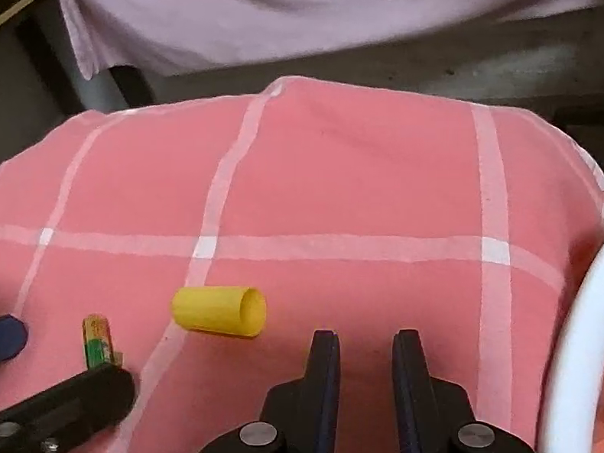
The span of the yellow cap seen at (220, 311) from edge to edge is 1.6 cm.
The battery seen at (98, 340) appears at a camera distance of 14.9 cm.
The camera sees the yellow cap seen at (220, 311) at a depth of 13.9 cm.
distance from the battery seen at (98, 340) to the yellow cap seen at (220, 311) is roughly 5.6 cm
